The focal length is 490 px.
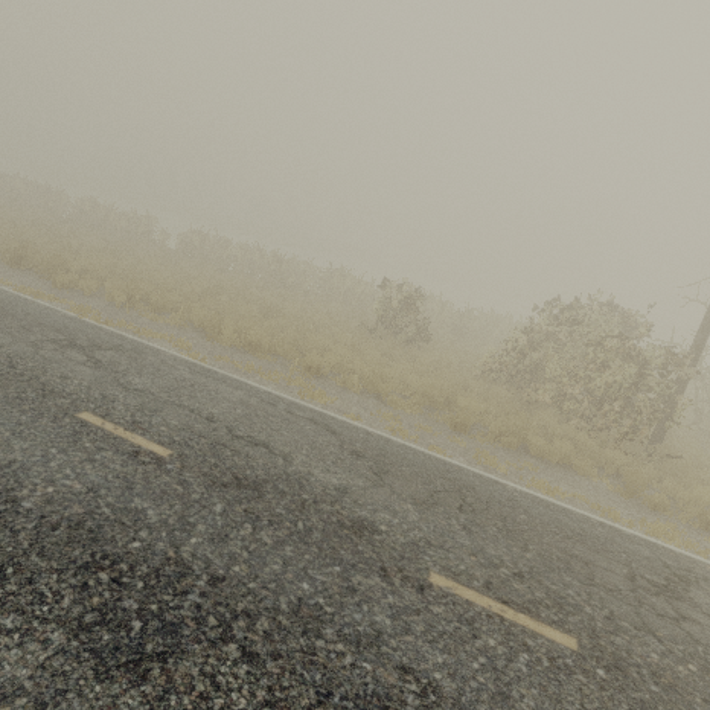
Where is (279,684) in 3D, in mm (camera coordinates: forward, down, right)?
(3577, 2465, -569)

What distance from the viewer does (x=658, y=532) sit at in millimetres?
8220

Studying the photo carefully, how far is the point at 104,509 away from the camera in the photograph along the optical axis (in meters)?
4.83

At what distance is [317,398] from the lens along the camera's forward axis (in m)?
10.1

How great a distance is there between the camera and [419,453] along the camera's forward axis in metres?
8.61

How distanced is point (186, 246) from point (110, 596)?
73.8 feet

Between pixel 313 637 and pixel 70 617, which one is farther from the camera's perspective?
pixel 313 637

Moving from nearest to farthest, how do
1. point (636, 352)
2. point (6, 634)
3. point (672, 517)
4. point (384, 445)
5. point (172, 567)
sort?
point (6, 634) < point (172, 567) < point (384, 445) < point (672, 517) < point (636, 352)

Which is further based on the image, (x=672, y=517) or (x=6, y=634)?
(x=672, y=517)

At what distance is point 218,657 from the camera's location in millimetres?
3651

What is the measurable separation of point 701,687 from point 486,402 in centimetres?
779

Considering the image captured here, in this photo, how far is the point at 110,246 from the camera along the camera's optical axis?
71.3ft

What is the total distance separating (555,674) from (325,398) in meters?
6.68

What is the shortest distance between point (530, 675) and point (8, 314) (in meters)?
10.7

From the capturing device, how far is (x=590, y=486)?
975cm

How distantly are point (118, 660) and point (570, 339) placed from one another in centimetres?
1345

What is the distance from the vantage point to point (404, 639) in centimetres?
430

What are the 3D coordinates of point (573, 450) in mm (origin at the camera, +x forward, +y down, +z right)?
(10605, 2050, 4651)

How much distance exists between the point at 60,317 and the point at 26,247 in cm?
583

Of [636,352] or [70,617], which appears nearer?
[70,617]

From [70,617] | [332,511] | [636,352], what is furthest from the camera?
[636,352]

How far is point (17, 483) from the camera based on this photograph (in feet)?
15.9

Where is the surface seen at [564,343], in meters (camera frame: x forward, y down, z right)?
(13.57, -0.30, 5.68)
